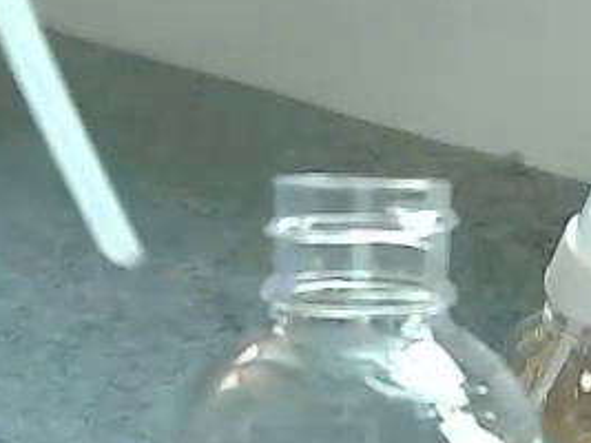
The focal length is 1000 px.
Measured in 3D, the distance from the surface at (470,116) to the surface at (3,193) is 24.4 centimetres.
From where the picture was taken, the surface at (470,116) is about 53.3 centimetres away.
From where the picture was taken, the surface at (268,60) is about 60.6 centimetres away.
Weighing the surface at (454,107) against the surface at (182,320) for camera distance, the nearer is the surface at (182,320).
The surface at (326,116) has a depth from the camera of 58.1 centimetres.
